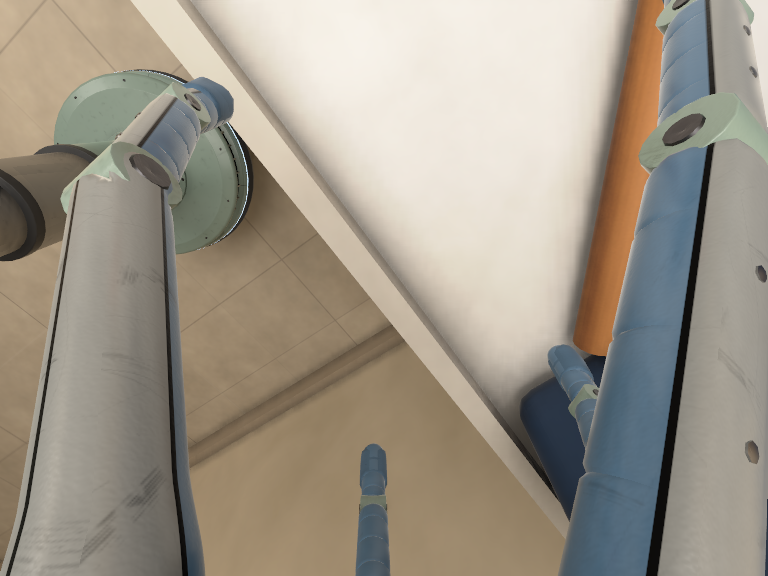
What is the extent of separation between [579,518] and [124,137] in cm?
9.5

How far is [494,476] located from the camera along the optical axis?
2.381 feet

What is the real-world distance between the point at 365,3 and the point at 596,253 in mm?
230

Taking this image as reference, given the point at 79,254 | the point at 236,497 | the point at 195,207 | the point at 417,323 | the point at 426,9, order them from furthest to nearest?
the point at 236,497, the point at 195,207, the point at 417,323, the point at 426,9, the point at 79,254

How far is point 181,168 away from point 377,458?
0.582 ft

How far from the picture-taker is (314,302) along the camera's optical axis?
135.2 centimetres

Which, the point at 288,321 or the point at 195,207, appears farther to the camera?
the point at 288,321

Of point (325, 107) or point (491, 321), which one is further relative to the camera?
point (491, 321)

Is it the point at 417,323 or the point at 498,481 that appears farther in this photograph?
the point at 498,481

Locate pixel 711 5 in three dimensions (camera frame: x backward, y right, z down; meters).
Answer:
(-0.071, 0.064, -0.055)

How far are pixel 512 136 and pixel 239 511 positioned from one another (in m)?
1.305

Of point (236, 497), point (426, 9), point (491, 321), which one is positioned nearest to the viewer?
point (426, 9)

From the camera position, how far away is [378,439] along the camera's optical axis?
1.009 m

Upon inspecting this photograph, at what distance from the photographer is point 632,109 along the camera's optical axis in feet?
0.743

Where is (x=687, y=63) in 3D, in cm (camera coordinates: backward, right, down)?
(-6.6, 5.5, -4.0)

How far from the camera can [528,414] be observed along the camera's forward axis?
320mm

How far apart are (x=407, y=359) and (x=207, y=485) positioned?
0.912 metres

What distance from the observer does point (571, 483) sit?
0.838 ft

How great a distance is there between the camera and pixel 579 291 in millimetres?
309

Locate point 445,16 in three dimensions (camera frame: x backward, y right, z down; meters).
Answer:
(-0.226, 0.038, -0.168)

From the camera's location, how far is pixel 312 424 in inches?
49.89

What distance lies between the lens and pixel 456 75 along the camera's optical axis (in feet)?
0.785

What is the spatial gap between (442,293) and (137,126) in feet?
0.837
